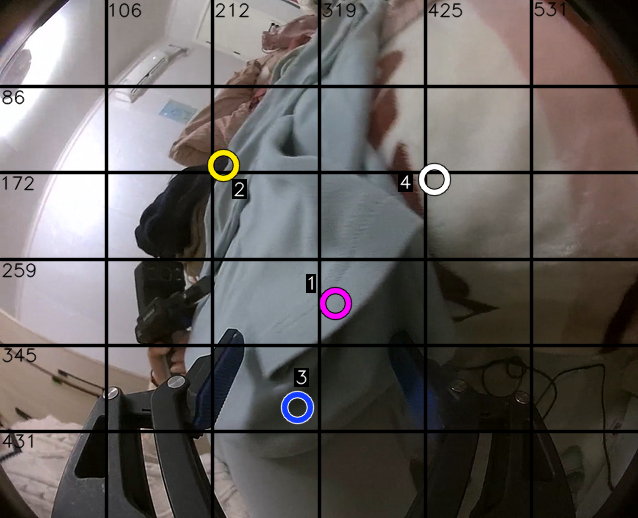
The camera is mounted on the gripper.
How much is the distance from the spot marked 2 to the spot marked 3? 20.9 in
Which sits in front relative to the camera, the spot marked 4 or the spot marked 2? the spot marked 4
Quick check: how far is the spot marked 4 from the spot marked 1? 2.0 in
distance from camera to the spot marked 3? 3.6 in
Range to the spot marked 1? 3.0 in
